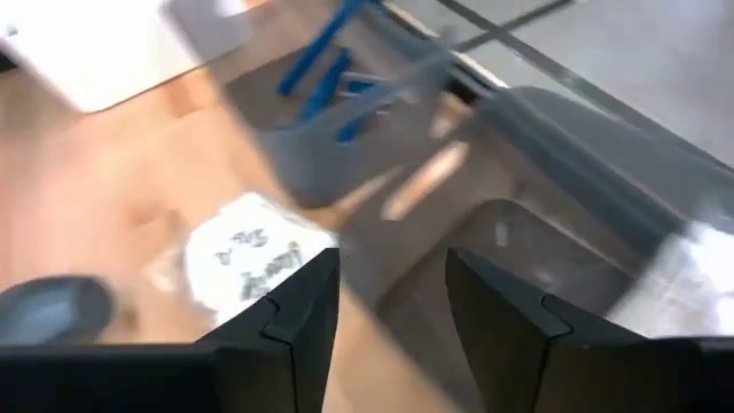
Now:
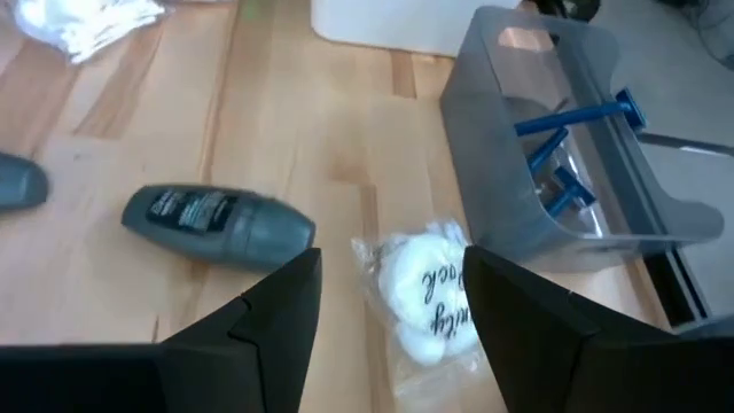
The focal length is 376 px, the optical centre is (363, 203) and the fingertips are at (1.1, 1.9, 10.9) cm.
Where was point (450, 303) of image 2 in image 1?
[253, 266]
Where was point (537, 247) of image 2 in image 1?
[291, 161]
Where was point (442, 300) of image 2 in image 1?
[245, 269]
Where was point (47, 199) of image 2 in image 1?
out of view
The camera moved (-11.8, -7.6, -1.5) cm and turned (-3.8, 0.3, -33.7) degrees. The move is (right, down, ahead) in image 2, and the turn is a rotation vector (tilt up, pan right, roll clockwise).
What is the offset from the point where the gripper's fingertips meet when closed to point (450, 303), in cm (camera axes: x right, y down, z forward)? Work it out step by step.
In image 1: (253, 266)
Lens distortion: small
With the camera's turn undone = (253, 266) rotated by (3.8, -0.3, 33.7) degrees = (242, 170)
Shift in x = 242 − 450 = -208 px
Pixels from centre = 242 − 363 = -121 px
Depth = (focal length × move right − pixels from centre × move ahead) ÷ shift = (376 × (-11.8) − (-121) × (-1.5)) ÷ (-208) = (-4436.8 − 181.5) ÷ (-208) = -4618.3 ÷ (-208) = 22.2 cm
Right of the camera = (x − centre x) × depth ÷ focal length = (450 − 363) × 22.2 ÷ 376 = 5.1 cm
Down from the camera = (y − centre y) × depth ÷ focal length = (303 − 203) × 22.2 ÷ 376 = 5.9 cm
From the fingertips = (right, down, depth) − fingertips = (5.1, 5.9, 22.2) − (1.1, 1.9, 10.9) = (4.0, 4.0, 11.3) cm
Between the fingers? no
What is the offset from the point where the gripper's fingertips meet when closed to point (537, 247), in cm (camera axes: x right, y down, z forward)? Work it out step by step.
In image 1: (291, 161)
Lens distortion: small
With the camera's turn undone = (291, 161) rotated by (3.8, -0.3, 33.7) degrees = (331, 103)
Shift in x = 331 − 537 = -206 px
Pixels from centre = 331 − 363 = -32 px
Depth = (focal length × move right − pixels from centre × move ahead) ÷ shift = (376 × (-11.8) − (-32) × (-1.5)) ÷ (-206) = (-4436.8 − 48) ÷ (-206) = -4484.8 ÷ (-206) = 21.8 cm
Right of the camera = (x − centre x) × depth ÷ focal length = (537 − 363) × 21.8 ÷ 376 = 10.1 cm
Down from the camera = (y − centre y) × depth ÷ focal length = (247 − 203) × 21.8 ÷ 376 = 2.6 cm
From the fingertips = (right, down, depth) − fingertips = (10.1, 2.6, 21.8) − (1.1, 1.9, 10.9) = (9.0, 0.7, 10.9) cm
Between the fingers? no
